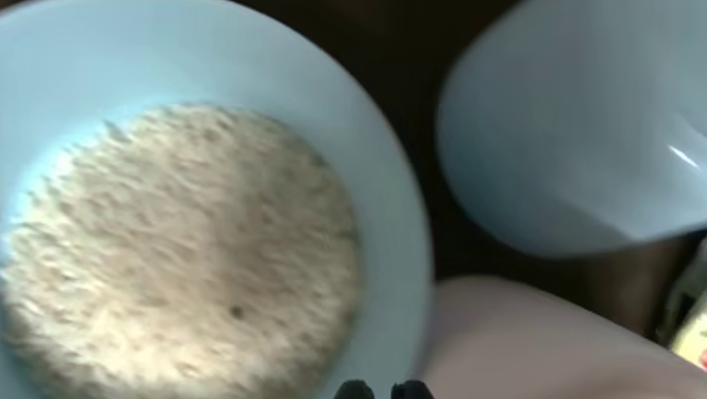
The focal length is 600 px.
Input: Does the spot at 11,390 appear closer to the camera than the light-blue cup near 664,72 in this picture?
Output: Nope
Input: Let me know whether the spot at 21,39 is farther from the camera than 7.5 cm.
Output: Yep
